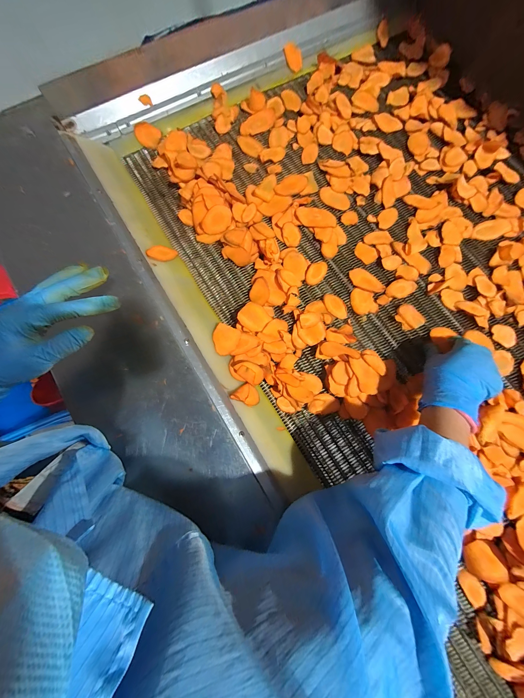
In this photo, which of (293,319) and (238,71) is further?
(238,71)

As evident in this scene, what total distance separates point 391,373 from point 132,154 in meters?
0.692

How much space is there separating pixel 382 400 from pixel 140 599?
36.4 cm

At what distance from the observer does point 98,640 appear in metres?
0.115

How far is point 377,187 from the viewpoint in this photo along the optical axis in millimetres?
463

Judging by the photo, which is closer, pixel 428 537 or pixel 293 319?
pixel 428 537

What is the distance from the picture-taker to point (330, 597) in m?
0.168

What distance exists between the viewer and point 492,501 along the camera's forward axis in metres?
0.226

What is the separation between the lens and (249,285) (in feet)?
1.395

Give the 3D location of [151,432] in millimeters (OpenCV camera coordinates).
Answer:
(-157, 120, 329)

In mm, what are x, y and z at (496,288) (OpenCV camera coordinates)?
(422, -109, 413)

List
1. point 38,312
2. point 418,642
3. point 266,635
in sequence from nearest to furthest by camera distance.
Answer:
point 266,635
point 418,642
point 38,312

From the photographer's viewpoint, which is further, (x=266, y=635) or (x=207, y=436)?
(x=207, y=436)

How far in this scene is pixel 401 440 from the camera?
26.1cm

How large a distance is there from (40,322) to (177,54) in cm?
60.5

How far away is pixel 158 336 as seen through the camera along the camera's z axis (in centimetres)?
35.8

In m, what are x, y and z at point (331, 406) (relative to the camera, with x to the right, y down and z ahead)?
(0.114, 0.096, 0.381)

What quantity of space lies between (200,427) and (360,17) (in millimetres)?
950

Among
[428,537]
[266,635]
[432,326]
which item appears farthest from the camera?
[432,326]

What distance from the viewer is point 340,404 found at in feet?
1.245

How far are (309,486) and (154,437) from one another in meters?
0.229

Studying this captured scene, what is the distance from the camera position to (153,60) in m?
0.452

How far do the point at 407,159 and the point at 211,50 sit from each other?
46.8 centimetres
